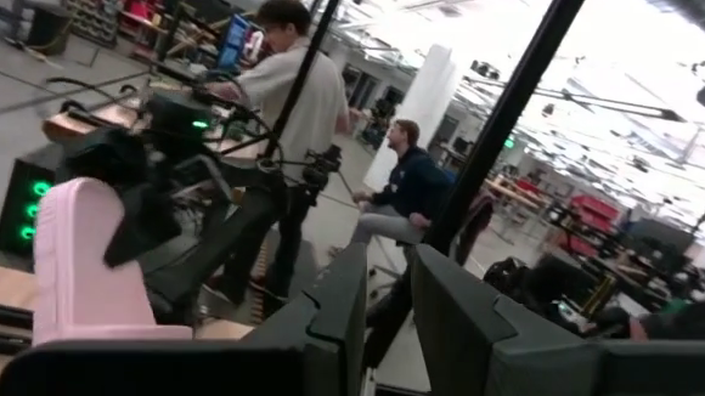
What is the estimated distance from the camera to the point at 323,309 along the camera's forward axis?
0.07 metres

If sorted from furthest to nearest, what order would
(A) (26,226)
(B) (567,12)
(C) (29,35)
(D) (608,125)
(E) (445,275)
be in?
(C) (29,35) → (D) (608,125) → (A) (26,226) → (B) (567,12) → (E) (445,275)

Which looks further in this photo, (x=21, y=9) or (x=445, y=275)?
(x=21, y=9)

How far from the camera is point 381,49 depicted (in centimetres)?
519.0

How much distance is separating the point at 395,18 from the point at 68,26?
4.14 m

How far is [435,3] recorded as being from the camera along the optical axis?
15.709 ft

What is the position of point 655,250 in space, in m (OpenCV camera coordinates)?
(2.571, 0.448, 3.254)

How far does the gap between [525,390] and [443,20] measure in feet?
17.84

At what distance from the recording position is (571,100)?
4486mm

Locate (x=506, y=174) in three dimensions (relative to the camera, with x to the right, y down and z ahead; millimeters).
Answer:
(1940, -300, 4917)

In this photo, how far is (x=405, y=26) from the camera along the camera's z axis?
5.04m

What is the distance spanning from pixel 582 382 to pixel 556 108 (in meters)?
5.23

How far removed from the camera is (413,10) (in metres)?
4.97

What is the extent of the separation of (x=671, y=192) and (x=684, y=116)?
81.5 cm

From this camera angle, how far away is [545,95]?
4576 millimetres

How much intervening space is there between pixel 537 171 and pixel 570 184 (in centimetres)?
40.0

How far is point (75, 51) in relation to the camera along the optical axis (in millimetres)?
5178

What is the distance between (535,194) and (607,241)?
1183mm

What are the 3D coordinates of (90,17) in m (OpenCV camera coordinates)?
(-3.319, -2.290, 4.987)

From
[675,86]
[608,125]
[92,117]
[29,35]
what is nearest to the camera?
[92,117]

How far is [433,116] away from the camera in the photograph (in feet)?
14.41

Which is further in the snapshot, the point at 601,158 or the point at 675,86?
the point at 601,158

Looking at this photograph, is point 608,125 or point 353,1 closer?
point 608,125
